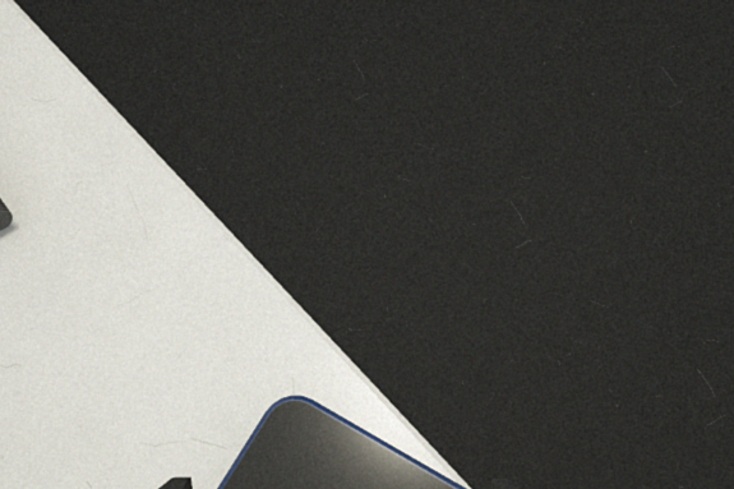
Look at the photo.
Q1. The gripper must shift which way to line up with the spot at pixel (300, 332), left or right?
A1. left

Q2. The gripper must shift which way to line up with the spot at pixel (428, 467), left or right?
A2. right

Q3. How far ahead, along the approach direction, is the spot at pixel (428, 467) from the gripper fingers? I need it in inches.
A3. roughly 2.2 in

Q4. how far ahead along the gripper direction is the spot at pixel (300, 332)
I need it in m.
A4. roughly 0.090 m

